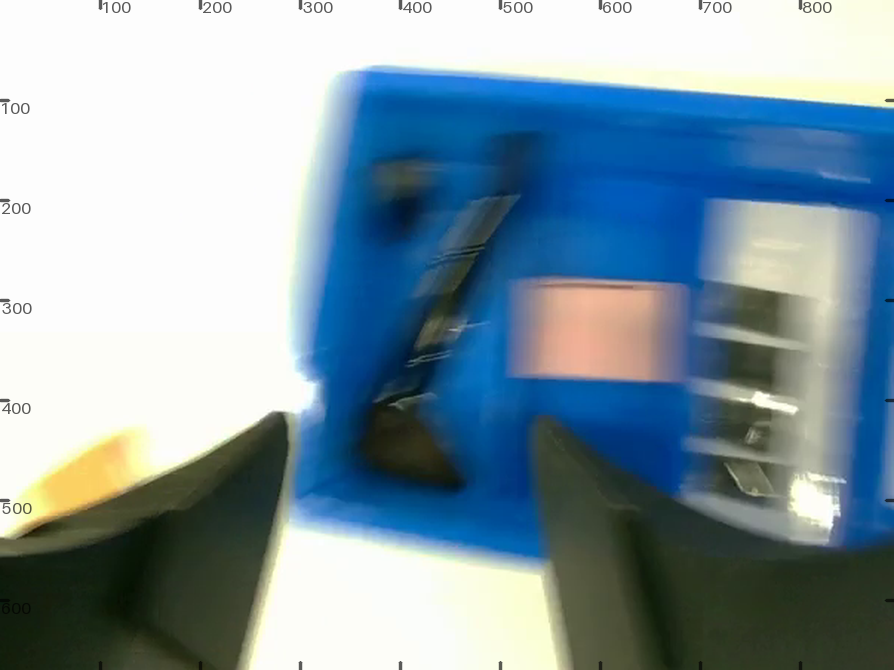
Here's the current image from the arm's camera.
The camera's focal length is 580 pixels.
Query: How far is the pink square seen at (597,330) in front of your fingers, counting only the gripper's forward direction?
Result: ~12.6 cm
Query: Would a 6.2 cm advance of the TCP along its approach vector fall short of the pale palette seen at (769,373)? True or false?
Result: true
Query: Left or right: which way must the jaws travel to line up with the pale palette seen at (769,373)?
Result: right
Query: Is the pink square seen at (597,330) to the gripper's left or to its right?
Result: right
